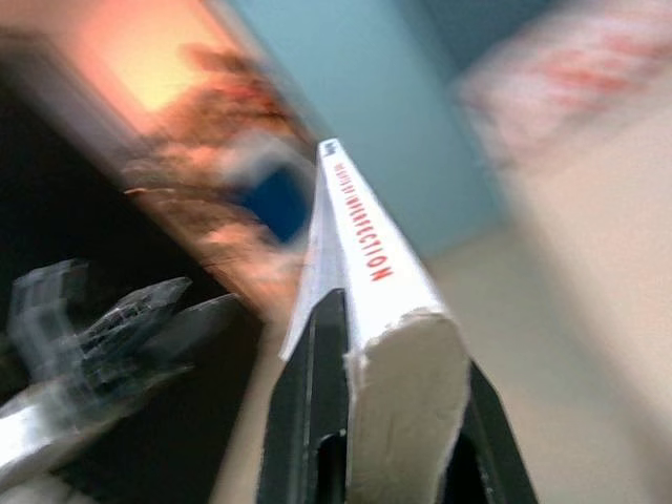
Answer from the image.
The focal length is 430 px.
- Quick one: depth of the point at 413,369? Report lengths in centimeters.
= 6.1
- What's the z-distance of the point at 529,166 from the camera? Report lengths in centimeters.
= 92.9
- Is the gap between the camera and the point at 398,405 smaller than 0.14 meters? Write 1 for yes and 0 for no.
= 1
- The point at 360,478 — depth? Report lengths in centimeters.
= 6.3
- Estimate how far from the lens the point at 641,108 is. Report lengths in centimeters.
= 84.4
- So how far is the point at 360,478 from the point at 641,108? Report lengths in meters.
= 1.036
